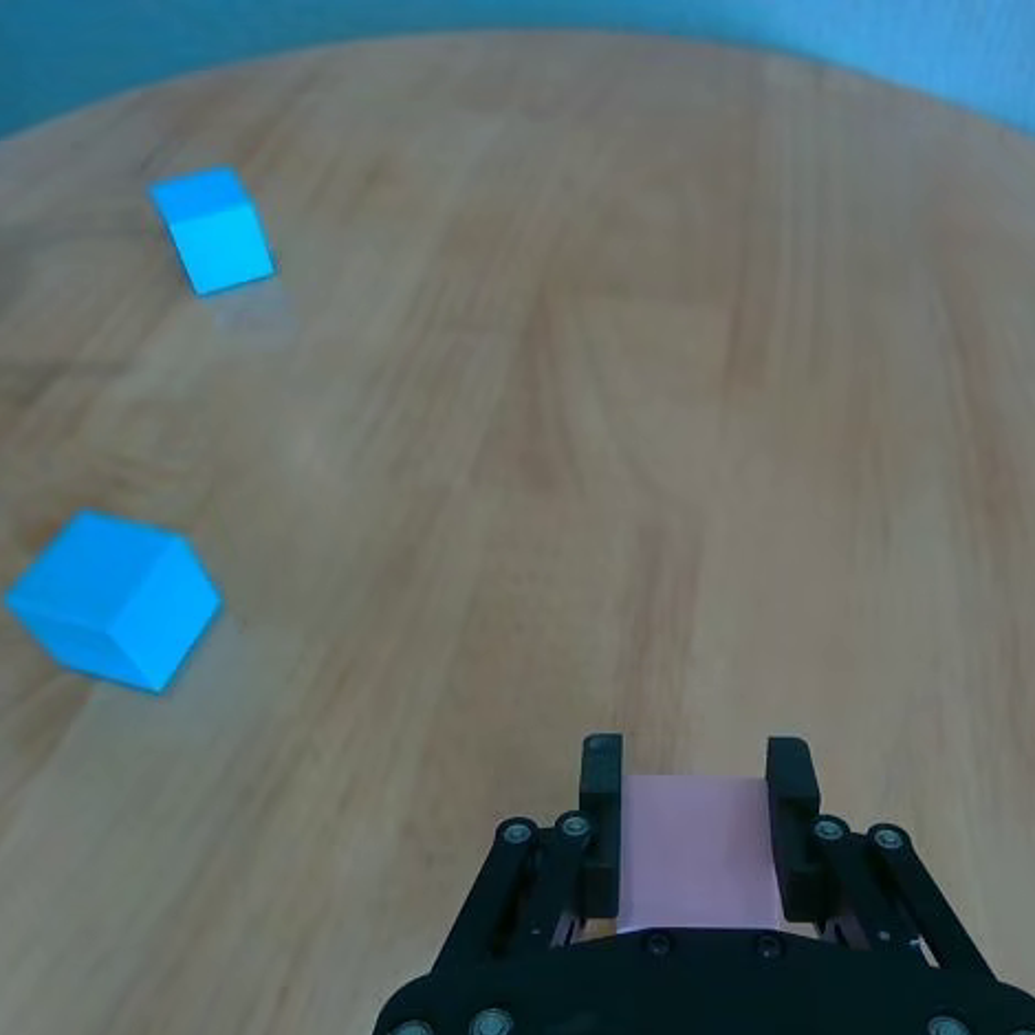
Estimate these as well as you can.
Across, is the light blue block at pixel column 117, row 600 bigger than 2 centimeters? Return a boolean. true
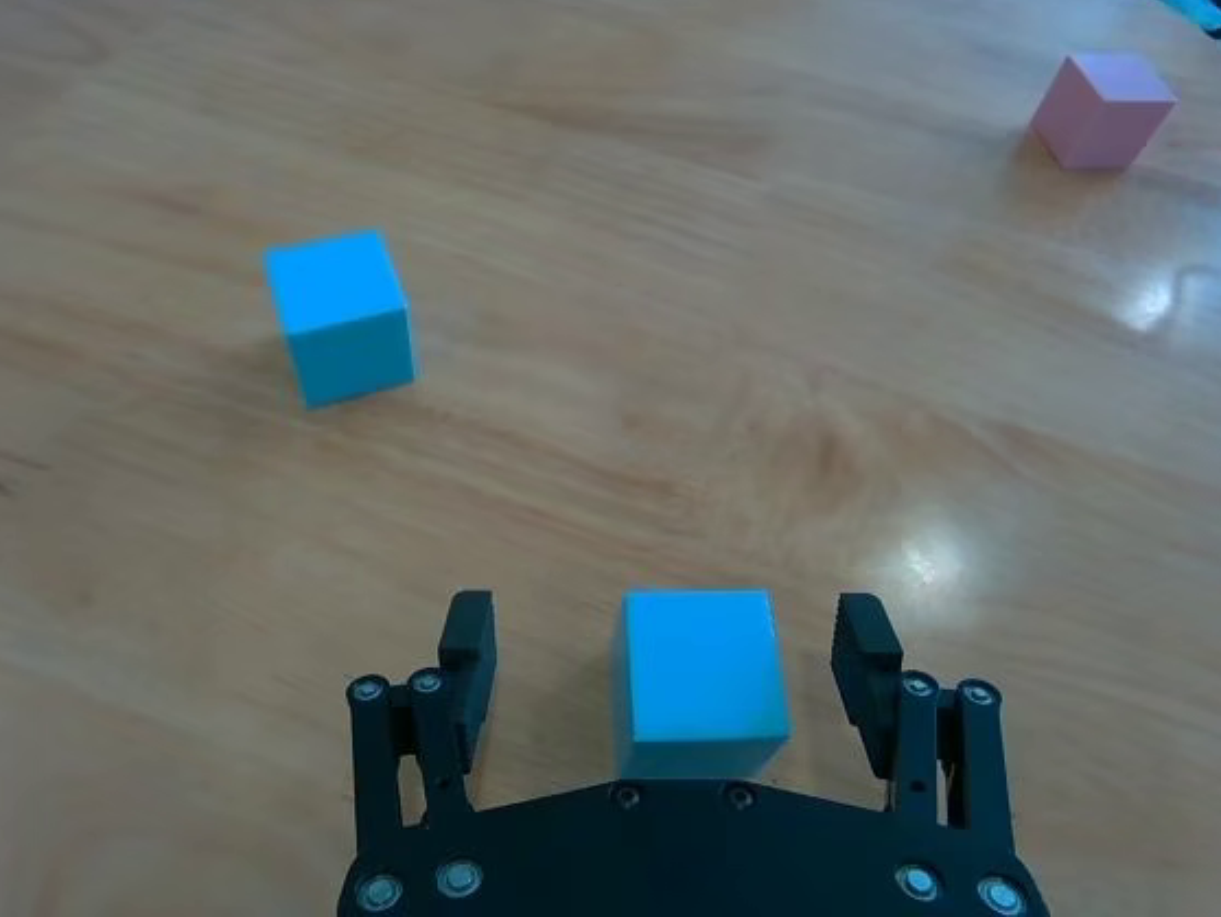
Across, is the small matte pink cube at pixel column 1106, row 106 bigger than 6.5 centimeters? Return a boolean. false
